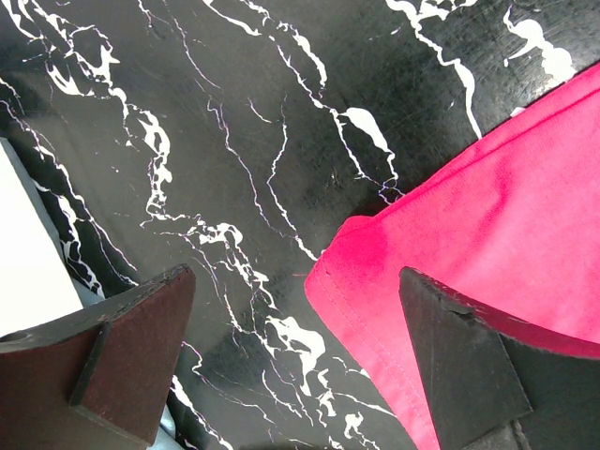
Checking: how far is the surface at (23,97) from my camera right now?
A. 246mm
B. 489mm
A
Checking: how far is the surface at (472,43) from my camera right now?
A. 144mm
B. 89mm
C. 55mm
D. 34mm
A
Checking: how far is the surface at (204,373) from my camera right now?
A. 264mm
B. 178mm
A
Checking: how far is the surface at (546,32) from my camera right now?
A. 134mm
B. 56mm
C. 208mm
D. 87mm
A
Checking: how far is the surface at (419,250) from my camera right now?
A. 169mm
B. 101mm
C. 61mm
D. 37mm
A
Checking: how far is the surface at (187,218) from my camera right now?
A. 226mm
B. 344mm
A
